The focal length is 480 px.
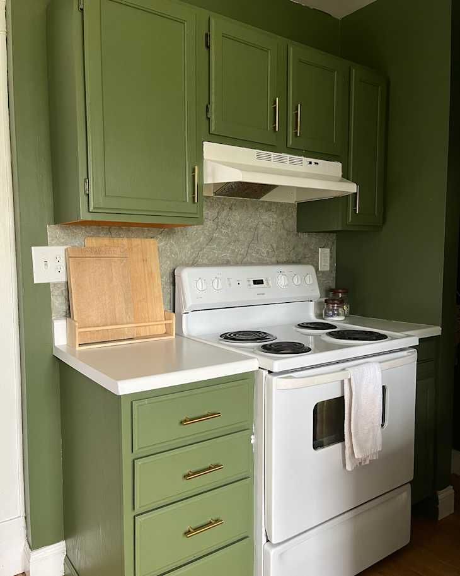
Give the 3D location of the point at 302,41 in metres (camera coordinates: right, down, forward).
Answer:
(0.38, -1.31, 2.58)

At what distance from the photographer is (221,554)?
1638 millimetres

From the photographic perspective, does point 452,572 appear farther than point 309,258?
No

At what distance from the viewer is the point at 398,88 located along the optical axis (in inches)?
97.1

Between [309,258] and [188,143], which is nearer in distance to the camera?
[188,143]

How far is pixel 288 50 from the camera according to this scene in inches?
83.4

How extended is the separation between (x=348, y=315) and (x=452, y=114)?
1127 mm

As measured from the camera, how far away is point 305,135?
2205 mm

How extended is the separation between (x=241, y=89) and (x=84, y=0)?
2.22 ft

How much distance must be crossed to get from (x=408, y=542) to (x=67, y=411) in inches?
62.6

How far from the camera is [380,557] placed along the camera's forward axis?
2.03m

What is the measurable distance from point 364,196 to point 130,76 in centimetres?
131

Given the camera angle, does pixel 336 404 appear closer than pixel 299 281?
Yes

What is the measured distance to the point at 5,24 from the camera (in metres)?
1.83

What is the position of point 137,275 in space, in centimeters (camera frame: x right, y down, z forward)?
(-39, -5, 205)

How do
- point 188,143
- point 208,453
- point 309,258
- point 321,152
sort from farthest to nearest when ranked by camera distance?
point 309,258
point 321,152
point 188,143
point 208,453

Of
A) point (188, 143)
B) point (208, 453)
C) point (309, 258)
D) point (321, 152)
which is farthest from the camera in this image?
point (309, 258)

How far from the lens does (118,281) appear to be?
1.99m

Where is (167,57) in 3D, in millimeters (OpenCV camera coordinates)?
(-232, -858, 1803)

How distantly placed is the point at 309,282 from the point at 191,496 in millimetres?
1328

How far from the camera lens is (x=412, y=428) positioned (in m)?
2.11

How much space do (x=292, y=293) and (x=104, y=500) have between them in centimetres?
133

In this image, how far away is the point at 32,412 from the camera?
1.92m
